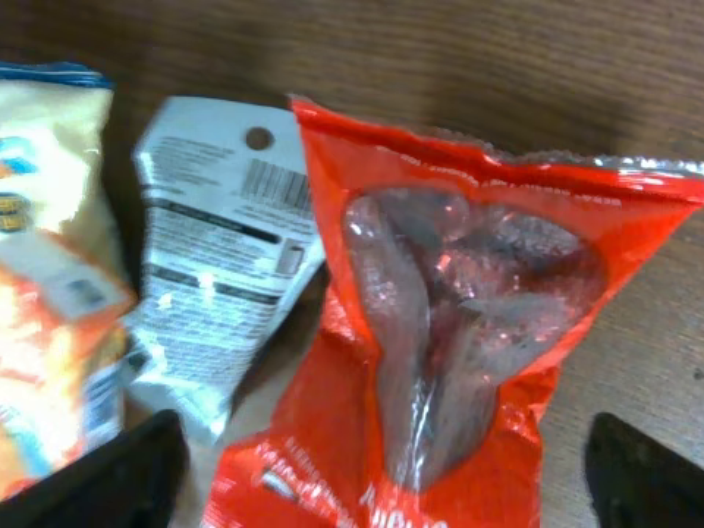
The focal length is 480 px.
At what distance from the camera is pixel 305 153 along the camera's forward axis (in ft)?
0.462

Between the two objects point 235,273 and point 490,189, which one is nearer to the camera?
point 490,189

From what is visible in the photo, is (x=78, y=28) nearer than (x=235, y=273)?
No

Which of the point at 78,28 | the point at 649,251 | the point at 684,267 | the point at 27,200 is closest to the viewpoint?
the point at 649,251

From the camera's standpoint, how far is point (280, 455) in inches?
5.88

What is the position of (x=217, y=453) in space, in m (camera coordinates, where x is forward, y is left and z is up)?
(0.209, 0.057, -0.082)

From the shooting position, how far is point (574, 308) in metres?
0.120

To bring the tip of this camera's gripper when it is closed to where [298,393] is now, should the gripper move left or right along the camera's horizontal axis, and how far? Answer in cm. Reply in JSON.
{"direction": "left", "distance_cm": 2.4}

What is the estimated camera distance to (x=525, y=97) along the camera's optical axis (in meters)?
0.154

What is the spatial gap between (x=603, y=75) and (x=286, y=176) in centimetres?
10.8

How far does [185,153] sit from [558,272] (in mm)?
126

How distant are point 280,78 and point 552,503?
0.184m

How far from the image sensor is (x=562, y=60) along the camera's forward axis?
0.149 metres

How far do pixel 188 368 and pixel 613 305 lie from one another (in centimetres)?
14.4

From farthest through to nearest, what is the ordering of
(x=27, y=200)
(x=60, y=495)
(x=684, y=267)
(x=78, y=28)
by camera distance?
1. (x=78, y=28)
2. (x=27, y=200)
3. (x=684, y=267)
4. (x=60, y=495)

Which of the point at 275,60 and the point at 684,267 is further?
the point at 275,60

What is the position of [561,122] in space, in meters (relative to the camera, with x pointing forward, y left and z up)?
(0.150, -0.068, 0.046)

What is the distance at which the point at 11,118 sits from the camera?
159 millimetres

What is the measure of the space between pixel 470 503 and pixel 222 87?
0.567 feet

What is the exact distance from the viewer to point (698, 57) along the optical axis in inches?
5.33

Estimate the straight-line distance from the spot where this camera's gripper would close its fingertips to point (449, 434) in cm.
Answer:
3.9

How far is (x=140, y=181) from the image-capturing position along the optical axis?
0.211 meters

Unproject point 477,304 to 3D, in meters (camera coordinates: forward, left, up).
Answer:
(0.123, -0.033, -0.011)

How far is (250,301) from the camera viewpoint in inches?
6.58

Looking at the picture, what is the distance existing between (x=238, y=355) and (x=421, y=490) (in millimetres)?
83

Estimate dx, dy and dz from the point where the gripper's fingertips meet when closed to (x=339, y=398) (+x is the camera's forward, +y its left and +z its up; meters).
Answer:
(0.058, 0.010, -0.008)

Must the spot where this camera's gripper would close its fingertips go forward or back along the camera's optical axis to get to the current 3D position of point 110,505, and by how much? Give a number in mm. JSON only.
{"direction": "back", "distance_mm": 21}
